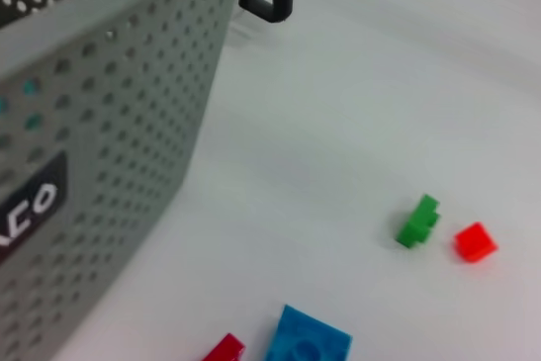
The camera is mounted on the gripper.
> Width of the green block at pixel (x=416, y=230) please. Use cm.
1.3 centimetres.
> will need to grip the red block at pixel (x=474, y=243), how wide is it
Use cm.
1.9 centimetres.
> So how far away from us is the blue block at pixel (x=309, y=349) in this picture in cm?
25.4 centimetres.
